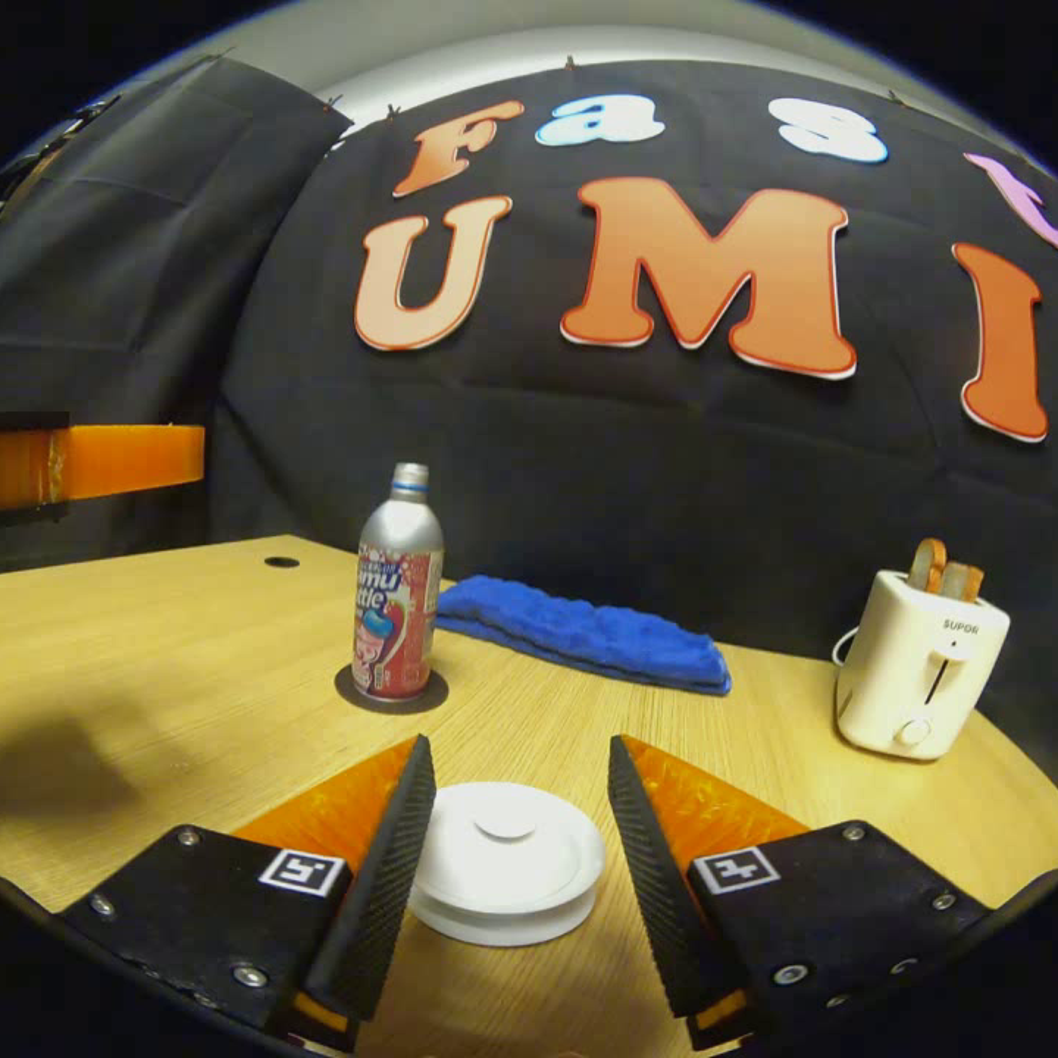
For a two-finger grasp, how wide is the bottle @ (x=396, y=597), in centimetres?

6.1 centimetres

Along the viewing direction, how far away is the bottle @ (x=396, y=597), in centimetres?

32.9 centimetres

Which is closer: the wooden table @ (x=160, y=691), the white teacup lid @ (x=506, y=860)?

The white teacup lid

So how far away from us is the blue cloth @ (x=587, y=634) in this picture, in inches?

20.0 inches

